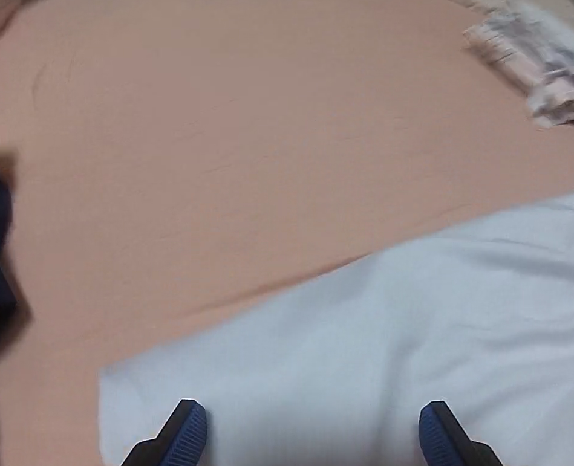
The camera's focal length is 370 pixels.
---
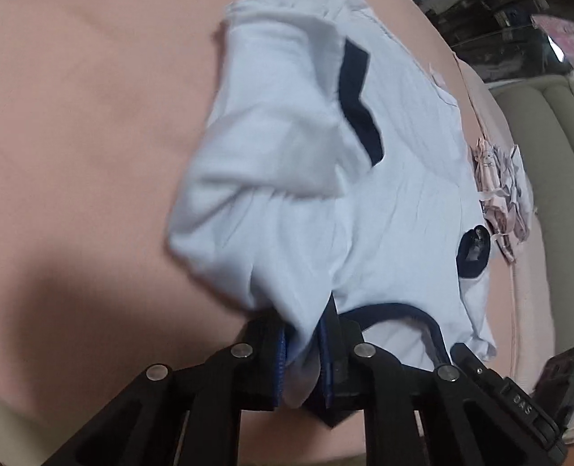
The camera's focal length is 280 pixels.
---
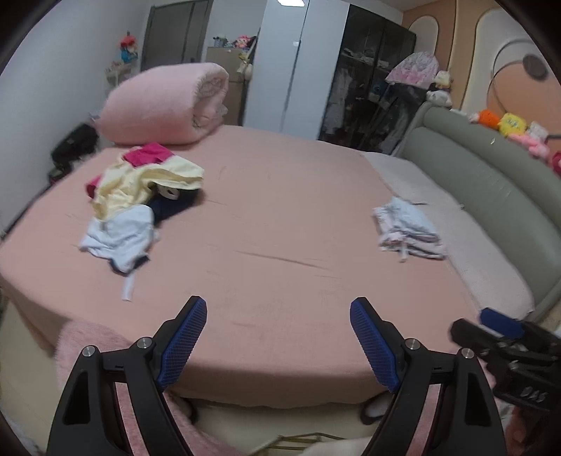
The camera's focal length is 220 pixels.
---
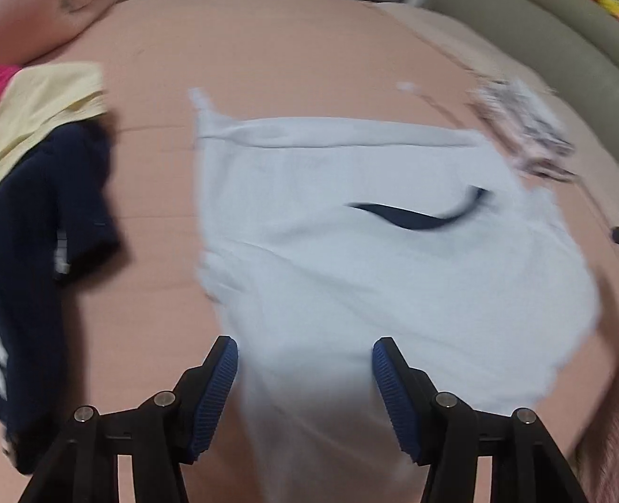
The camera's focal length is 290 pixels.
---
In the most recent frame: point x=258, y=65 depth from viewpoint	388 mm
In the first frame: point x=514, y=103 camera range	393 mm
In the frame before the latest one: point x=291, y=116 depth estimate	1565 mm
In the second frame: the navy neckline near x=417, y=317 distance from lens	180 mm
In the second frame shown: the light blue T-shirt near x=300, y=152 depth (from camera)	134 mm
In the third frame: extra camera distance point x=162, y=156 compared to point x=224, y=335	264 mm
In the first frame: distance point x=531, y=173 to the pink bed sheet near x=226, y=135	286 mm
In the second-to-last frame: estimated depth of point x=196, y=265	426 mm
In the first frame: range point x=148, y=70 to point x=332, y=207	305 mm
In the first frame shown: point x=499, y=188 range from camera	288 mm
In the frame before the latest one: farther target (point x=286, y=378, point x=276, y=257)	point x=276, y=257
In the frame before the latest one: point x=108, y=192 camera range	430 mm
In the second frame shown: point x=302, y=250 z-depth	128 mm
